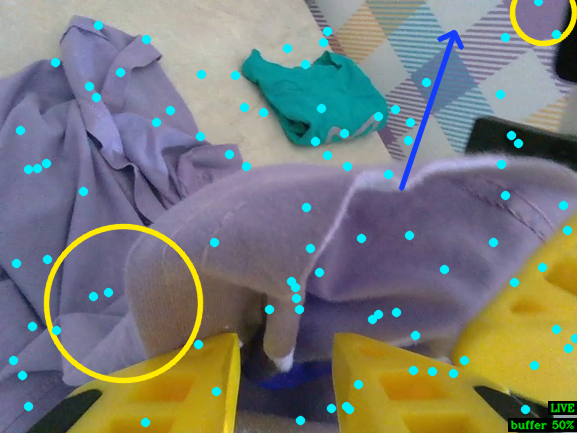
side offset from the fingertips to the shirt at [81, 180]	162 millimeters left
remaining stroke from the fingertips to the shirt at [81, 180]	199 millimeters
